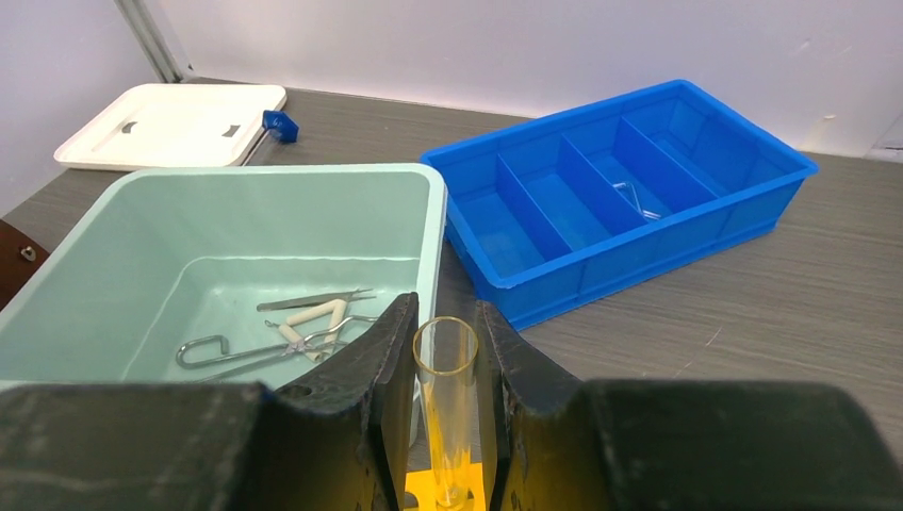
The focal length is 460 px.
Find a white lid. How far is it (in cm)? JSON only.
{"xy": [174, 125], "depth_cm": 71.5}
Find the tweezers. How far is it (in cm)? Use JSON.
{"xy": [309, 300], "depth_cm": 46.8}
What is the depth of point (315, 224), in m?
0.425
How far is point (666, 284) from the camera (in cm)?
46.0
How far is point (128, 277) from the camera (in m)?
0.394
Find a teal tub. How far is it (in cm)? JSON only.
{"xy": [198, 242], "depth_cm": 45.3}
